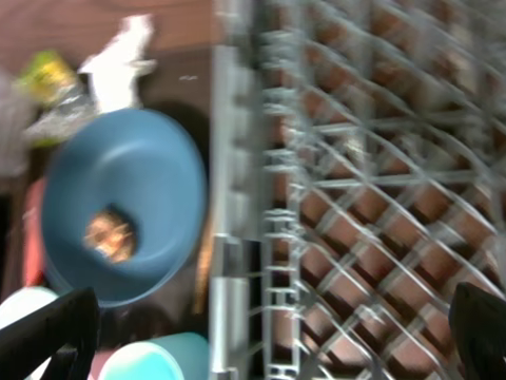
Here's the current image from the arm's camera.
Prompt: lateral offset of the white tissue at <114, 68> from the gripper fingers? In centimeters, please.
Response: From here, 19.4 centimeters left.

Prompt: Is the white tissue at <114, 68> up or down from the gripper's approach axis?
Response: Move the gripper up.

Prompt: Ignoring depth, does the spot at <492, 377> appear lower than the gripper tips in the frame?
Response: Yes.

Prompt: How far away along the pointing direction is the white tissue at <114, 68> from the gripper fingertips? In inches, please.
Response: 13.9 inches more.

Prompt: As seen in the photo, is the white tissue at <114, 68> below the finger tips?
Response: No.

